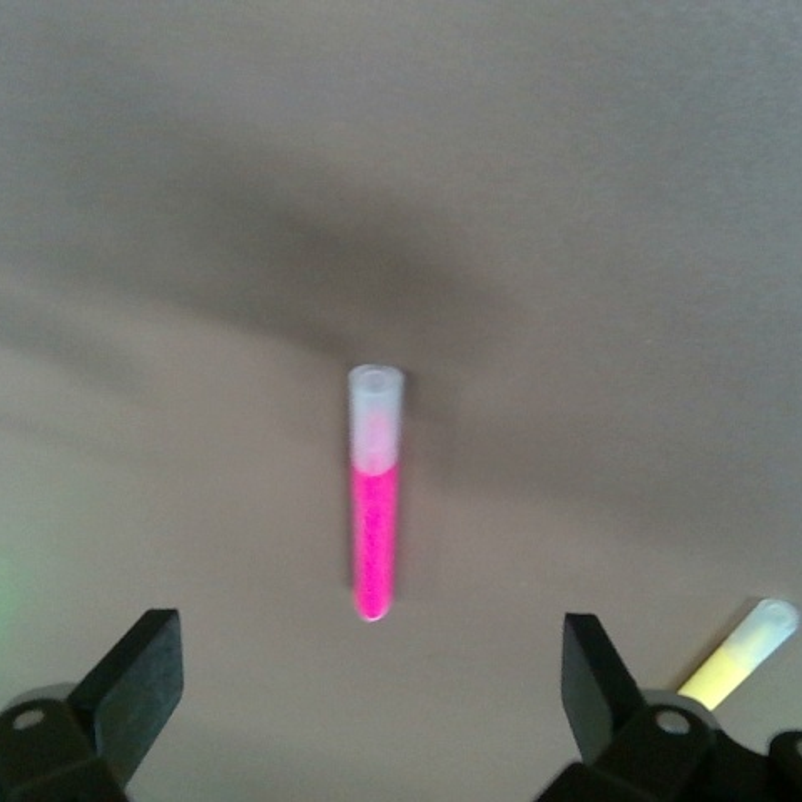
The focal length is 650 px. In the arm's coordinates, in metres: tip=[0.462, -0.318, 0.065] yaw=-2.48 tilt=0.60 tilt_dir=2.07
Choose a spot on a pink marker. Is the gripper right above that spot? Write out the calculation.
Pink marker: at (375, 510)
Where the gripper would land: (403, 461)
Gap right in the picture ≈ -0.011 m
Gap up in the picture ≈ -0.018 m
Picture right, in the arm's axes = (cos(yaw), sin(yaw)) = (cos(-2.48), sin(-2.48)) = (-0.789, -0.614)
Picture up, in the arm's axes = (-sin(yaw), cos(yaw)) = (0.614, -0.789)
Move = gap right × picture right + gap up × picture up = -0.011 × (-0.789, -0.614) + (-0.018) × (0.614, -0.789) = (-0.002, 0.021) m
Goal = tip + move = (0.462, -0.318) + (-0.002, 0.021) = (0.460, -0.297) m
Length of the move = √((-0.002)² + 0.021²) = 0.021 m
Lined up (within 0.02 m)? 0.021 ≥ 0.02, so no
